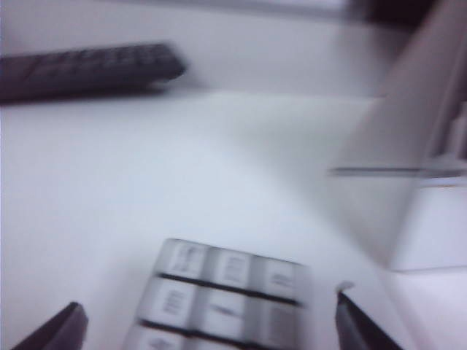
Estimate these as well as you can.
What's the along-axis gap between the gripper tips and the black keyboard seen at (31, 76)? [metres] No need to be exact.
about 0.26 m
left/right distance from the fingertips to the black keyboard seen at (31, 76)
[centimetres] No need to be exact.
19 cm left
